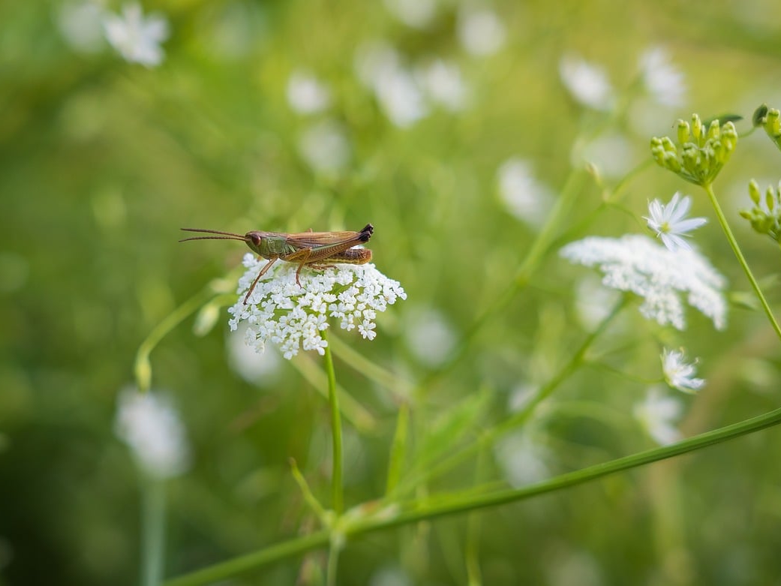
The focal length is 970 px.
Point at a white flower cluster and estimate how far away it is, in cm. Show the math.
Position in the image: (310, 302)
Endpoints: (229, 312), (404, 291)
Size in pixels = sqrt((404 - 229)^2 + (312 - 291)^2) = 176 px
True size: about 2.2 cm
Distance from the camera = focal length * true size / size in pixels = 970 * 2.2 / 176 = 12.1 cm
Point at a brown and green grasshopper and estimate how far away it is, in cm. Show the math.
Position in the image: (298, 247)
Endpoints: (178, 241), (370, 250)
Size in pixels = sqrt((370 - 178)^2 + (250 - 241)^2) = 192 px
True size: about 2.7 cm
Distance from the camera = focal length * true size / size in pixels = 970 * 2.7 / 192 = 13.6 cm
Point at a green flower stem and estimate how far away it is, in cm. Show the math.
Position in the image: (521, 413)
Endpoints: (395, 494), (631, 298)
Size in pixels = sqrt((631 - 395)^2 + (494 - 298)^2) = 307 px
True size: about 4.7 cm
Distance from the camera = focal length * true size / size in pixels = 970 * 4.7 / 307 = 14.9 cm
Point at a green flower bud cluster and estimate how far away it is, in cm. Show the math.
Position in the image: (696, 150)
Endpoints: (655, 160), (737, 139)
Size in pixels = sqrt((737 - 655)^2 + (160 - 139)^2) = 85 px
True size: about 1.1 cm
Distance from the camera = focal length * true size / size in pixels = 970 * 1.1 / 85 = 12.6 cm
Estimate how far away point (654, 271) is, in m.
0.145
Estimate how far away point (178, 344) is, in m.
0.216
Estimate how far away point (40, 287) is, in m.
0.220
